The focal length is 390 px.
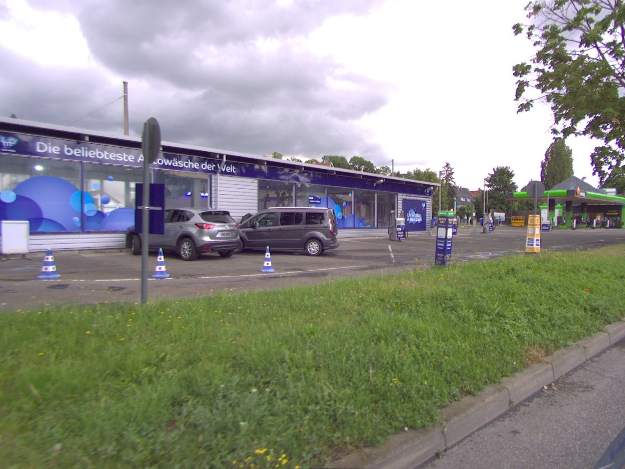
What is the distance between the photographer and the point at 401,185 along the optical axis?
1105 inches

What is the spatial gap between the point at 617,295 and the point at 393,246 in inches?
495

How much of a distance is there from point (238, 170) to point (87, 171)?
794cm

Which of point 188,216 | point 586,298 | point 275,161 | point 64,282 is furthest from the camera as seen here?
point 275,161

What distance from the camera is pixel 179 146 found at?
15.5 m

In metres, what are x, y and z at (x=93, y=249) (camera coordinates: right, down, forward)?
(-7.79, 0.50, 14.23)

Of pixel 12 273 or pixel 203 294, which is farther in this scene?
pixel 12 273

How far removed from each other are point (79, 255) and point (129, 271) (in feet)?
15.9

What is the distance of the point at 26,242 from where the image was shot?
40.2 feet

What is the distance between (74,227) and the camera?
13.8m

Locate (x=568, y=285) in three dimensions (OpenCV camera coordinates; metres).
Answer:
(4.63, 0.89, 6.82)

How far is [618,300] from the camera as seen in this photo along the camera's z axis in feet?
21.0

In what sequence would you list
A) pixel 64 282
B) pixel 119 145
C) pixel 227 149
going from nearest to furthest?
pixel 64 282, pixel 119 145, pixel 227 149

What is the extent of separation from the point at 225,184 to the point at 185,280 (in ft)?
32.3

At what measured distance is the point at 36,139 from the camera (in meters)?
12.9

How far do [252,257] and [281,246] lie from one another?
1.77 meters

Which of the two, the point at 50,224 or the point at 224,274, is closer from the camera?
the point at 224,274

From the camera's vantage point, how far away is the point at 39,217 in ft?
43.0

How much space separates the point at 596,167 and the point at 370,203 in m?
14.6

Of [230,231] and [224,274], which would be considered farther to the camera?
[230,231]

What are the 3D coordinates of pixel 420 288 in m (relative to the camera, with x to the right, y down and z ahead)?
(1.80, 0.86, 6.37)

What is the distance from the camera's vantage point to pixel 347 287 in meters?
6.63

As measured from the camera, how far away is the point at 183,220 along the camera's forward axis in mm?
12500
